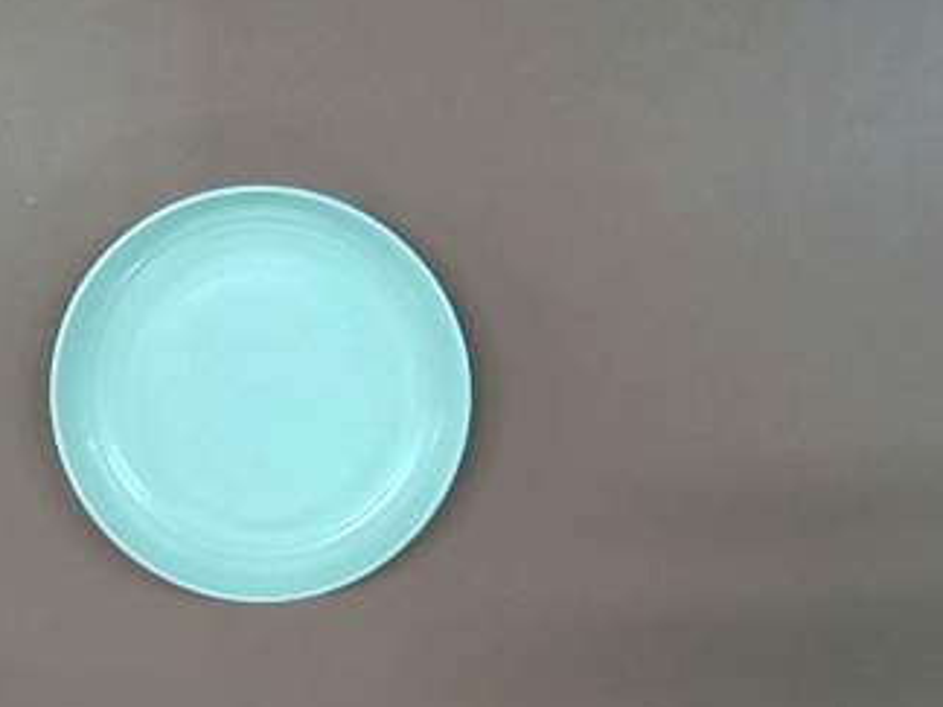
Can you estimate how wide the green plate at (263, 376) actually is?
Measured across, the green plate at (263, 376) comes to 7.8 in.
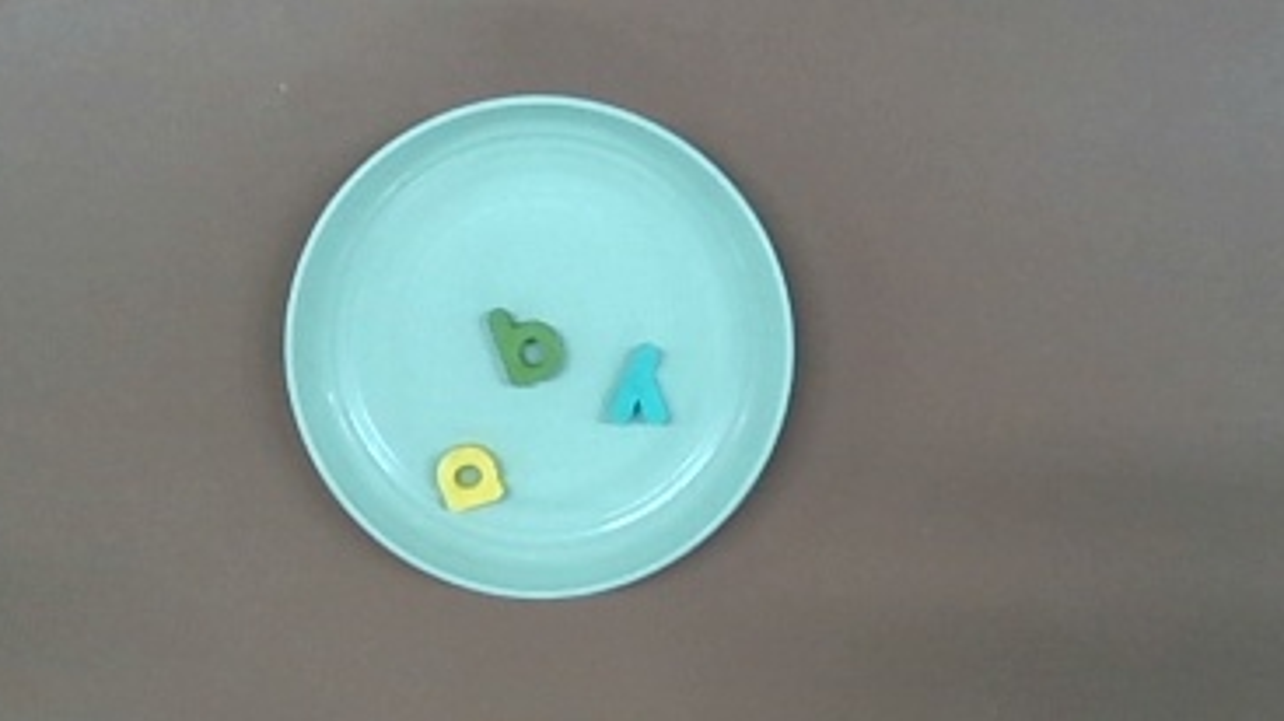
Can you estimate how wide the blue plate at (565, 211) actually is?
Measured across, the blue plate at (565, 211) comes to 7.8 in.
